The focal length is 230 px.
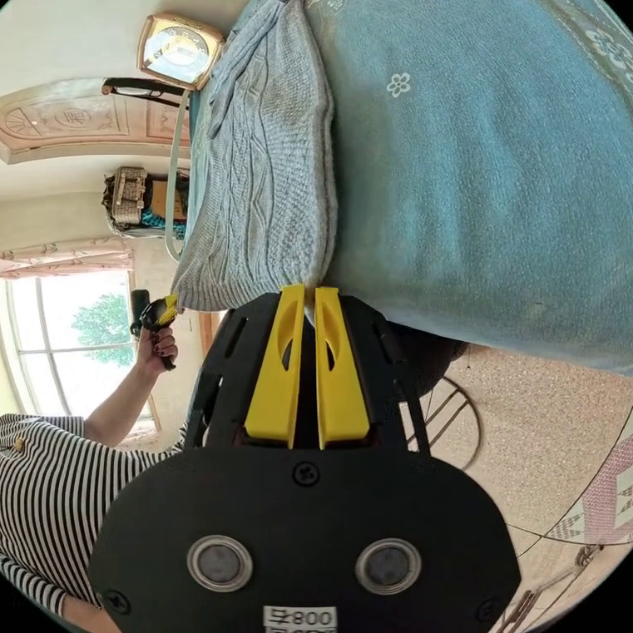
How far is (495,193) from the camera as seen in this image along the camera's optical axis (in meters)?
0.08

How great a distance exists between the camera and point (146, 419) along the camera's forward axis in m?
2.64

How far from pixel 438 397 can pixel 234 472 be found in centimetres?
79.2

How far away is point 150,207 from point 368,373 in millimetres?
2480

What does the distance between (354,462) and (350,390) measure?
25mm

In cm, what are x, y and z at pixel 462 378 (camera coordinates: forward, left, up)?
(62.4, -43.8, -19.5)

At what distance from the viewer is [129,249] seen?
210.2cm

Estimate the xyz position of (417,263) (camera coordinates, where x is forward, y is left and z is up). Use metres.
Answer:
(0.119, -0.056, 0.028)

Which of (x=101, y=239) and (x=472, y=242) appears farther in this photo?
(x=101, y=239)

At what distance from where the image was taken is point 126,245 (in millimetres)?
2080

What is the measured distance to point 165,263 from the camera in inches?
94.76

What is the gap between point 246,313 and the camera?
96mm

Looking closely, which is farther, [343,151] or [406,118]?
[343,151]

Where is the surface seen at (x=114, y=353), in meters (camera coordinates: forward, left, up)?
(2.467, 2.734, -0.576)

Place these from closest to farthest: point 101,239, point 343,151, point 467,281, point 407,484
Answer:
point 407,484, point 467,281, point 343,151, point 101,239

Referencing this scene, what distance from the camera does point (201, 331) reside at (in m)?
2.95

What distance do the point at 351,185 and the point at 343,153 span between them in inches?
1.16

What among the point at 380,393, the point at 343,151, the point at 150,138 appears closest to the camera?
the point at 380,393

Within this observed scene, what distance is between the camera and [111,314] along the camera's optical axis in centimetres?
234.4

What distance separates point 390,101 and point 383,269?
4.48 inches

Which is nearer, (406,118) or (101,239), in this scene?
(406,118)

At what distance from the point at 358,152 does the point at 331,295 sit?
0.354ft

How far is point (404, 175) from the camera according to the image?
0.12m
